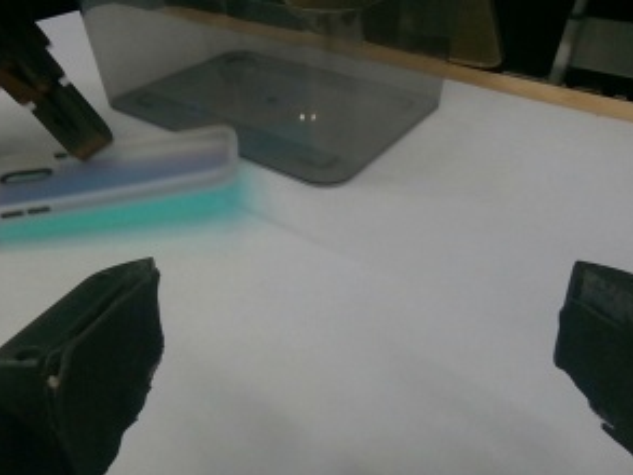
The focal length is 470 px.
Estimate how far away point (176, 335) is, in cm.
20.0
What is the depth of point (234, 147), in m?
0.28
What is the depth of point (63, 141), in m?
0.27
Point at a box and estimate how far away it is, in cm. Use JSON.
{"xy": [264, 68], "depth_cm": 25.5}
